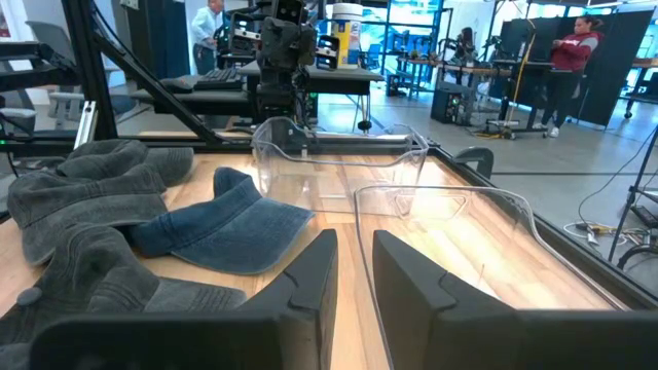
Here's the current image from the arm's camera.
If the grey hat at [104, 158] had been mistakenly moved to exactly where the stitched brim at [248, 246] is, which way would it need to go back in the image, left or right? left
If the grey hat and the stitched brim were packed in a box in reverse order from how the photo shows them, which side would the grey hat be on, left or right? right
